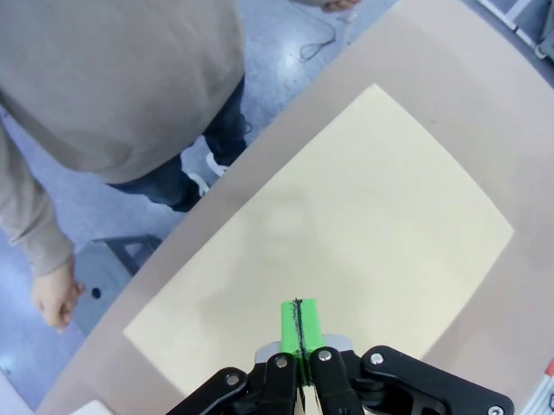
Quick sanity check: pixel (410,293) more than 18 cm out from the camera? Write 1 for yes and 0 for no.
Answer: 1
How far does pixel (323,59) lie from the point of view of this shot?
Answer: Measured from the camera, pixel (323,59) is 141.6 cm away.
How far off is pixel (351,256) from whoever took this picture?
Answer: The z-distance from the camera to pixel (351,256) is 27.3 cm.
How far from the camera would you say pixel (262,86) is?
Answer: Measured from the camera, pixel (262,86) is 138.7 cm away.
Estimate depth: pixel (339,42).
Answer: Measured from the camera, pixel (339,42) is 143.4 cm away.
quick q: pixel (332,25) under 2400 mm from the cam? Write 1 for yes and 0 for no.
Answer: 1
